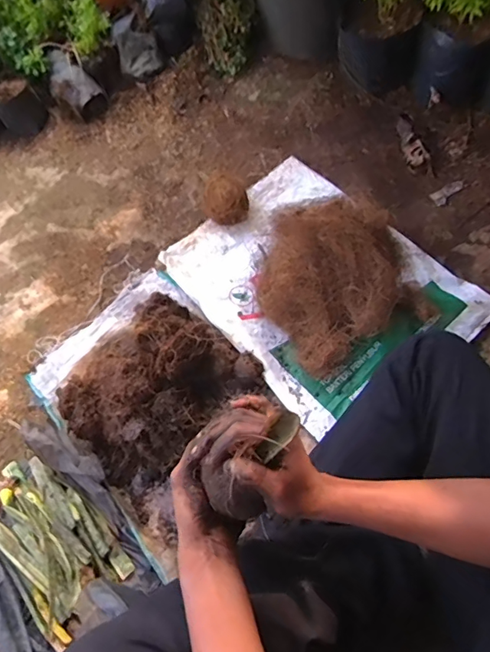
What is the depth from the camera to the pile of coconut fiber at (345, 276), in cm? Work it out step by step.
Opposite edges: (292, 207), (366, 337)
Real span parallel to the image plane ~ 25.7 cm
Span in the image = sqrt((366 - 292)**2 + (337 - 207)**2) = 150 px
Focal length ~ 470 px
Depth = focal length * real span / span in the image = 470 * 25.7 / 150 = 80.5 cm
